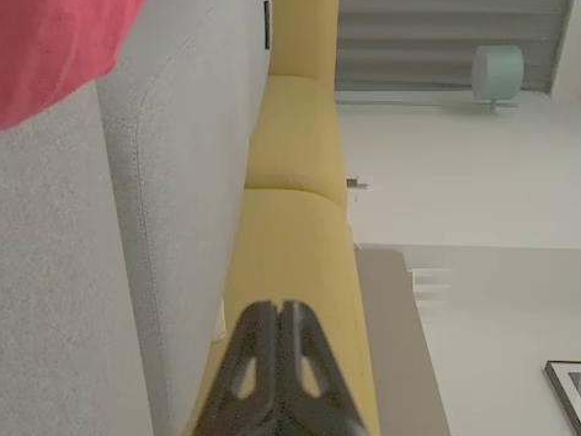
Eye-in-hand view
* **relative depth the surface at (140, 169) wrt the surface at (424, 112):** -2.91m
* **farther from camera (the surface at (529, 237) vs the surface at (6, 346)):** the surface at (529, 237)
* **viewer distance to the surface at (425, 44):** 3.85m
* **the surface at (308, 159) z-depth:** 2.03m
